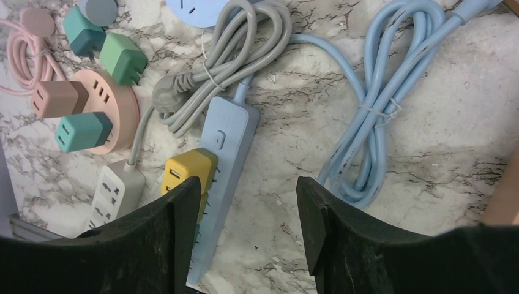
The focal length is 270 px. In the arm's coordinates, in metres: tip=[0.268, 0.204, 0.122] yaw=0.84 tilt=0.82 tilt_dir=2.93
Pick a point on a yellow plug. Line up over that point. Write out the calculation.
Yellow plug: pixel (186, 168)
Where the gripper would land: (309, 148)
Offset right in the picture: about -0.083 m
Offset up in the picture: about -0.012 m
Picture right, in the arm's axes = (cos(yaw), sin(yaw)) = (cos(0.84), sin(0.84)) = (0.667, 0.745)
Picture up, in the arm's axes = (-sin(yaw), cos(yaw)) = (-0.745, 0.667)
Move = offset right * picture right + offset up * picture up = -0.083 * (0.667, 0.745) + (-0.012) * (-0.745, 0.667) = (-0.046, -0.070) m
New position = tip + move = (0.268, 0.204) + (-0.046, -0.070) = (0.222, 0.134) m
Distance to move = sqrt((-0.046)^2 + (-0.070)^2) = 0.084 m
Already lined up (within 0.02 m)? 0.084 >= 0.02, so no
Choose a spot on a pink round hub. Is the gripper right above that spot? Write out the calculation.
Pink round hub: pixel (120, 113)
Where the gripper would land: (309, 148)
Offset right in the picture: about -0.220 m
Offset up in the picture: about 0.030 m
Picture right, in the arm's axes = (cos(yaw), sin(yaw)) = (cos(0.84), sin(0.84)) = (0.667, 0.745)
Picture up, in the arm's axes = (-sin(yaw), cos(yaw)) = (-0.745, 0.667)
Move = offset right * picture right + offset up * picture up = -0.220 * (0.667, 0.745) + 0.030 * (-0.745, 0.667) = (-0.169, -0.144) m
New position = tip + move = (0.268, 0.204) + (-0.169, -0.144) = (0.099, 0.060) m
Distance to move = sqrt((-0.169)^2 + (-0.144)^2) = 0.222 m
Lined up (within 0.02 m)? 0.222 >= 0.02, so no
